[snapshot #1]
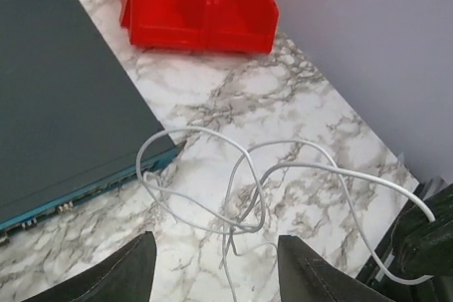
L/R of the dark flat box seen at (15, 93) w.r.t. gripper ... Left.
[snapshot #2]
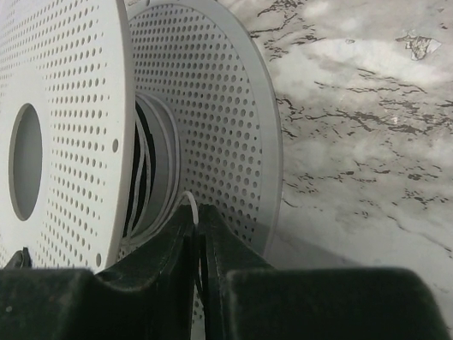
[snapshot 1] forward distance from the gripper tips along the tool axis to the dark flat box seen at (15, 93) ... 28.8cm.
